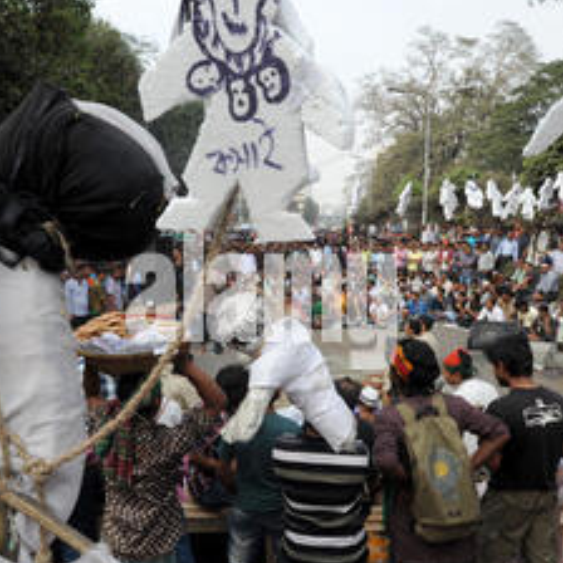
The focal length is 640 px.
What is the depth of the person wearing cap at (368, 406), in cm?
417.2
